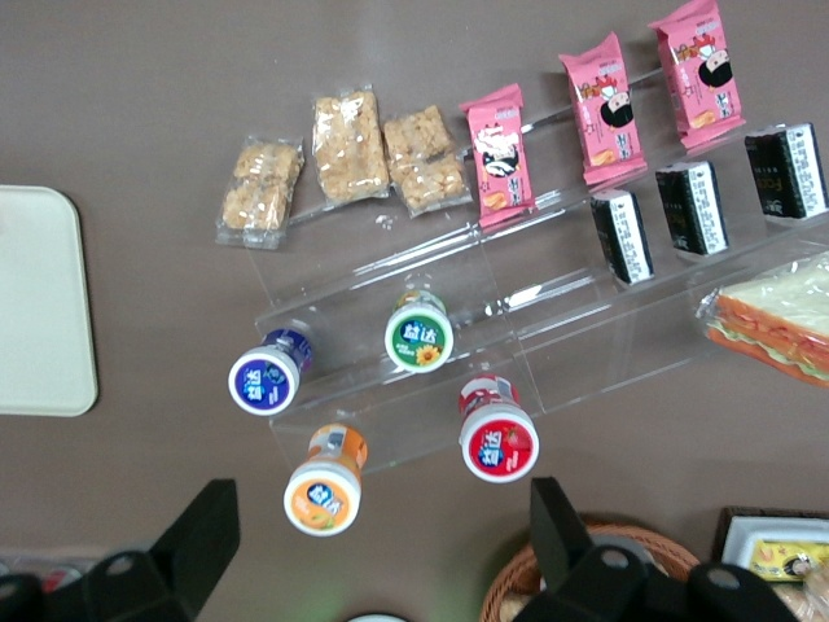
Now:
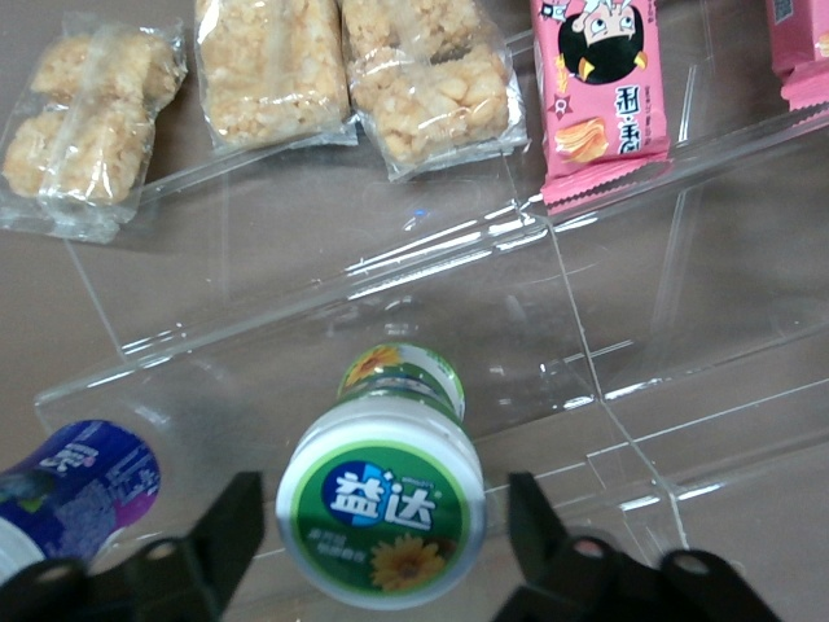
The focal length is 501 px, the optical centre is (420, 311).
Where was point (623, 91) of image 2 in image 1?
[511, 180]
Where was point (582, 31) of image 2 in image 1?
[492, 155]
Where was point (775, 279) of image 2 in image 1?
[602, 258]
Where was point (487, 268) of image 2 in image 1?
[455, 258]
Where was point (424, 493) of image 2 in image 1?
[432, 330]
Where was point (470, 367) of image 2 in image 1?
[450, 307]
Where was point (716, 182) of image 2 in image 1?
[570, 210]
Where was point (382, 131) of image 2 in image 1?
[406, 196]
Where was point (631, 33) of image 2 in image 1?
[513, 156]
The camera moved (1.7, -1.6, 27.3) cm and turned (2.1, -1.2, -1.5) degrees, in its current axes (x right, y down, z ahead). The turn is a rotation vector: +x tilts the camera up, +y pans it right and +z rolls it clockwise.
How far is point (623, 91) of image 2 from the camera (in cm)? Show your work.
In image 1: (511, 180)
Lens distortion: small
Corrected for the turn = (511, 180) rotated by (-2.1, 1.2, 1.5) degrees = (524, 201)
Parallax in y = 201 - 91 = 110 px
Pixels from centre = 201 - 311 = -110 px
Depth = (focal length * move down - pixels from centre * move ahead) / parallax = (501 * (-1.6) - (-110) * 27.3) / 110 = (-801.6 - (-3003)) / 110 = 2201.4 / 110 = 20.0 cm
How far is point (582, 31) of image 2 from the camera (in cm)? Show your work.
In image 1: (492, 155)
Lens distortion: small
Corrected for the turn = (492, 155) rotated by (-2.1, 1.2, 1.5) degrees = (506, 176)
Parallax in y = 176 - 31 = 145 px
Pixels from centre = 176 - 311 = -135 px
Depth = (focal length * move down - pixels from centre * move ahead) / parallax = (501 * (-1.6) - (-135) * 27.3) / 145 = (-801.6 - (-3685.5)) / 145 = 2883.9 / 145 = 19.9 cm
